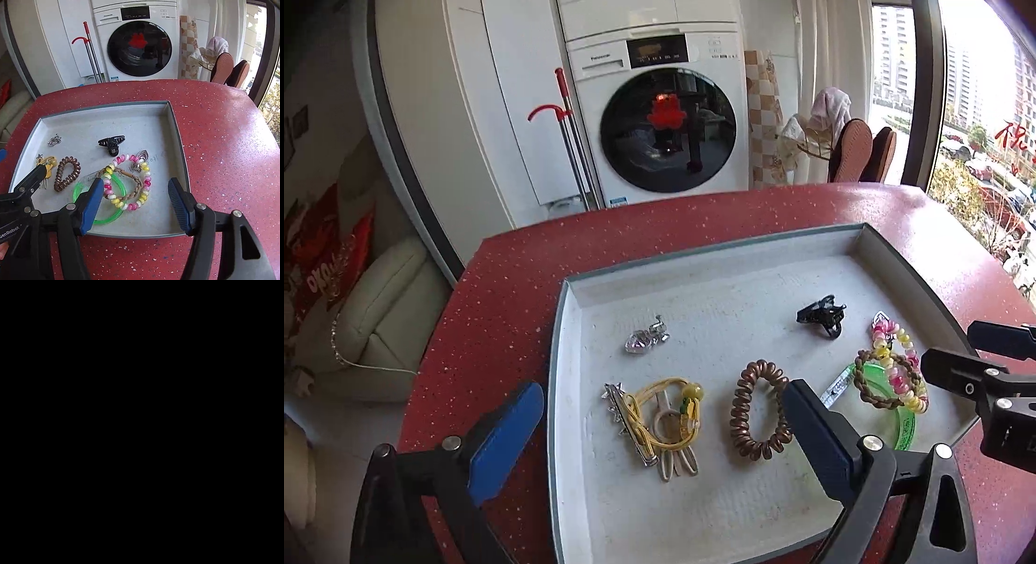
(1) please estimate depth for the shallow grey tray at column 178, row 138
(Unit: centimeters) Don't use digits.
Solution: Eighteen centimetres
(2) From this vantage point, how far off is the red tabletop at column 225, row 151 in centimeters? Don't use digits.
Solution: Twenty centimetres
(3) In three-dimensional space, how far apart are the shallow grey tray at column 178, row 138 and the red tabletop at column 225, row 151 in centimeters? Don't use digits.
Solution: Ten centimetres
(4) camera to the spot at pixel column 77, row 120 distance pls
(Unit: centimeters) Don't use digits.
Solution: Twenty-six centimetres
